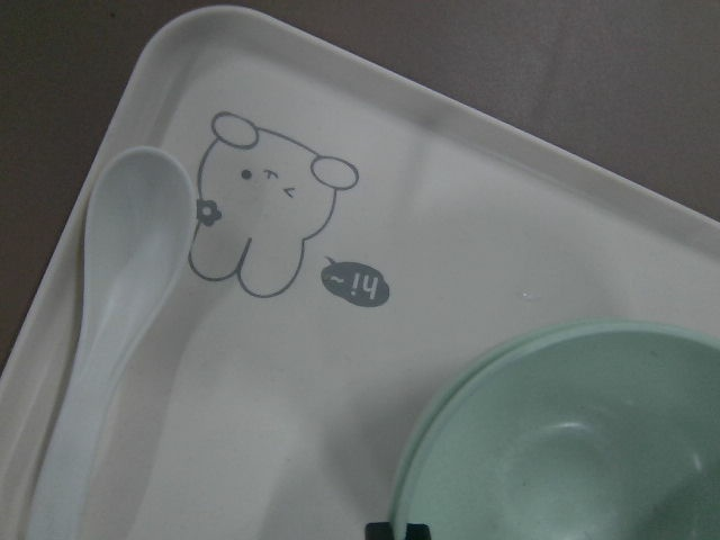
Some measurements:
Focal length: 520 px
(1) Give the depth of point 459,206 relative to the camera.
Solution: 21.6 centimetres
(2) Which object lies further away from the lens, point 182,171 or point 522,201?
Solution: Point 522,201
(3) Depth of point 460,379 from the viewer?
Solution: 18.6 centimetres
